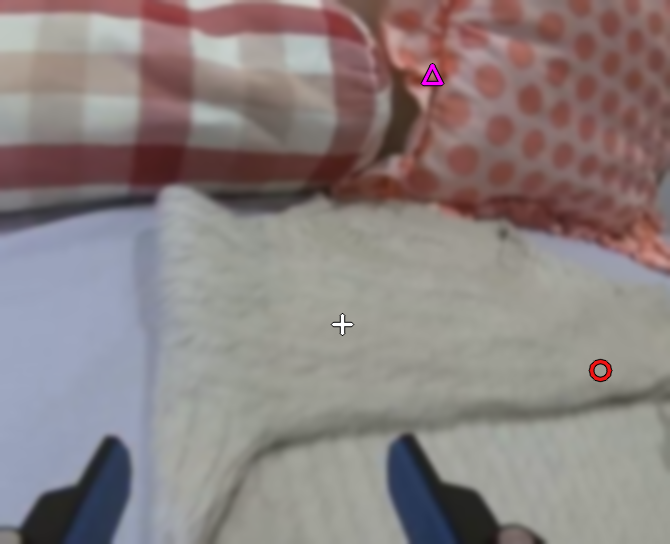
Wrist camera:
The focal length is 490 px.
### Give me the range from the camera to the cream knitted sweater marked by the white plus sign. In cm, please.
27.9

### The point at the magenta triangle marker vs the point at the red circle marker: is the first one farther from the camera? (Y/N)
Y

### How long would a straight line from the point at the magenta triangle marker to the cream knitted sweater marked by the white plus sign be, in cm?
22.5

